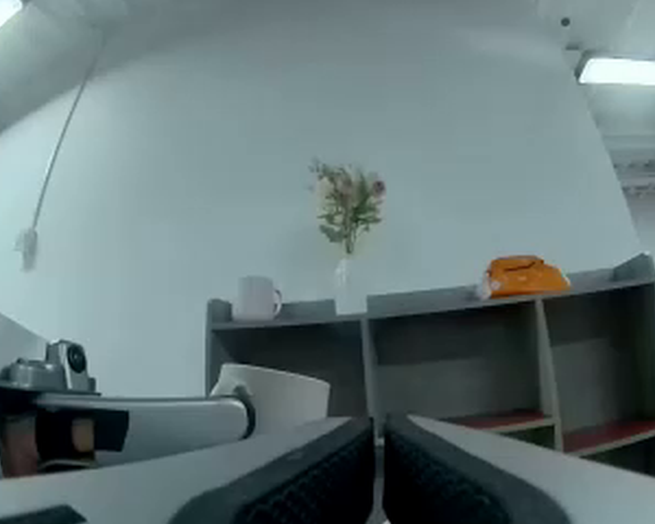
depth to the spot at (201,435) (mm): 156
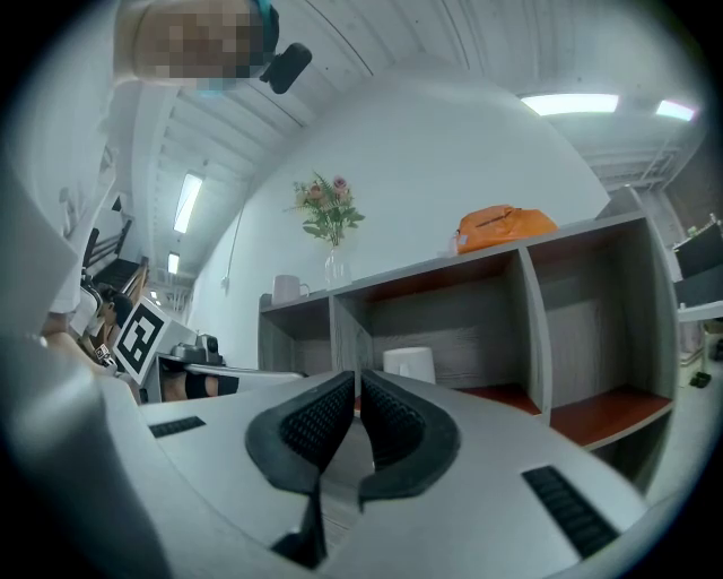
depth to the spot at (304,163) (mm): 851
